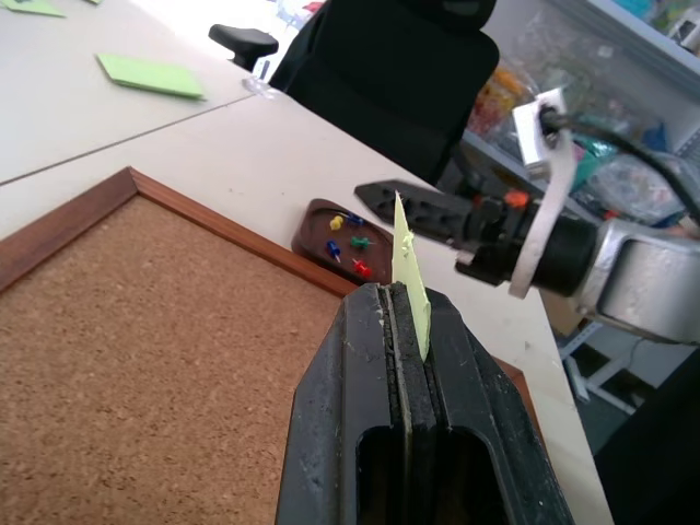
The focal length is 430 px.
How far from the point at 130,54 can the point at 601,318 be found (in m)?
0.495

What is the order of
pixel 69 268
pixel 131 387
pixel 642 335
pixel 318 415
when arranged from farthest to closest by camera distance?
pixel 642 335 → pixel 69 268 → pixel 131 387 → pixel 318 415

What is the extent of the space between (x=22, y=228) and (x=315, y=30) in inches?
49.78

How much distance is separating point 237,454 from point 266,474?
0.014 meters

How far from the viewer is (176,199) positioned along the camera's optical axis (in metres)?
0.269

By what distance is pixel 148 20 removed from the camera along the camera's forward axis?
0.558 m

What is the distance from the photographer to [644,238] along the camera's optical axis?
228 millimetres

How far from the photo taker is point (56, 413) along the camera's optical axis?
0.484 feet

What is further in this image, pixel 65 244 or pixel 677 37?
pixel 677 37

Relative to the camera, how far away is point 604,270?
23.5 cm

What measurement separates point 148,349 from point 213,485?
64mm

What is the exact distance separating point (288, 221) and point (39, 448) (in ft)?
0.775

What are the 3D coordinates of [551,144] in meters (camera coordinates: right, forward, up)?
(0.111, 0.236, 0.066)

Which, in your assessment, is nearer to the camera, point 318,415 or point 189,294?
point 318,415

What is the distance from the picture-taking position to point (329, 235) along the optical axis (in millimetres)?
341

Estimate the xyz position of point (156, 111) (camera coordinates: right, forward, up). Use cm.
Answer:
(-17.4, 38.2, 13.8)

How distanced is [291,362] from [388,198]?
118mm

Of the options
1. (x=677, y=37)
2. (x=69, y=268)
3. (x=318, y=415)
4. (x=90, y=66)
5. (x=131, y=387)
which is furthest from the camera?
(x=677, y=37)

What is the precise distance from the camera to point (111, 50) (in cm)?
42.8

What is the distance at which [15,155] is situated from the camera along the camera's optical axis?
0.828 ft

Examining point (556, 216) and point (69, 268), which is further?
point (556, 216)

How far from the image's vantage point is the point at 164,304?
206 mm

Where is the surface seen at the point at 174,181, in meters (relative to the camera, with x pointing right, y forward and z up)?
(-0.129, 0.313, 0.061)
